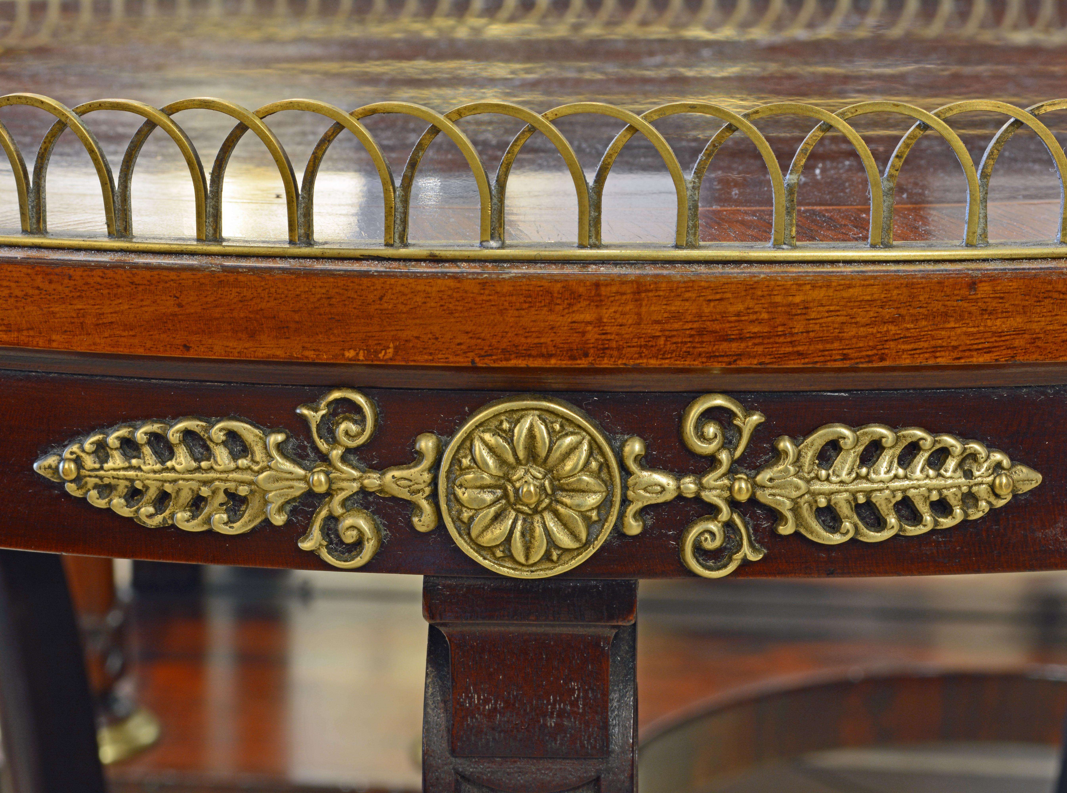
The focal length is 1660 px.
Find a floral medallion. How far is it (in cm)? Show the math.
Position in the image: (530, 487)
Endpoints: (441, 467), (618, 506)
Size in the image = sqrt((618 - 441)^2 + (506 - 467)^2) = 181 px
Actual size: about 4.5 cm
Depth = focal length * actual size / size in the image = 1660 * 4.5 / 181 = 41.3 cm
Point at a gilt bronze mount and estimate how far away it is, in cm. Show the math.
Position in the image: (535, 486)
Endpoints: (42, 471), (1035, 486)
Size in the image = sqrt((1035 - 42)^2 + (486 - 471)^2) = 993 px
Actual size: about 24.7 cm
Depth = focal length * actual size / size in the image = 1660 * 24.7 / 993 = 41.3 cm
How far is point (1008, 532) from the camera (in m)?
0.423
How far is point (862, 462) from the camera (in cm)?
41.7
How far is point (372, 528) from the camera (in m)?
0.416
